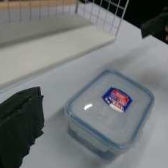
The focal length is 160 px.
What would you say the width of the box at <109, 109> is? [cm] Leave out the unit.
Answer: 9
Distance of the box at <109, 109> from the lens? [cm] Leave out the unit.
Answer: 20
